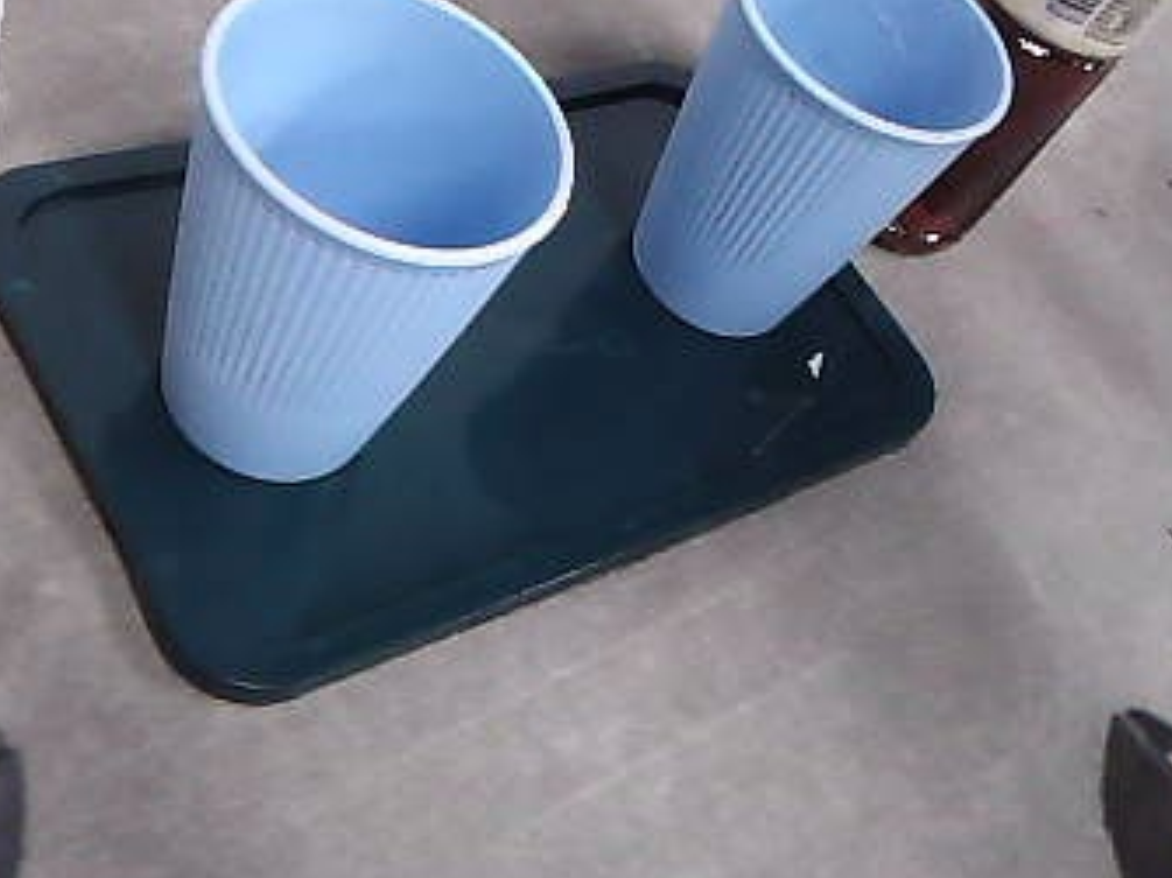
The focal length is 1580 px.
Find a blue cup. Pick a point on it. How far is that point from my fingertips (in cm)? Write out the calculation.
Where the fingertips would meet: at (581, 768), depth ~ 12.3 cm
Blue cup: at (802, 173), depth ~ 43.3 cm
Forward = object depth - fingertip depth = 43.3 - 12.3 = 31.0 cm
Right of the fingertips ~ 6.3 cm
Down from the fingertips ~ -8.8 cm
Distance = sqrt(forward**2 + right**2 + down**2) = sqrt(31.0**2 + 6.3**2 + (-8.8)**2) = 32.8 cm
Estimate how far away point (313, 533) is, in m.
0.402
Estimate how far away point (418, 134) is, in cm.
38.8
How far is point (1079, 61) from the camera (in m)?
0.481
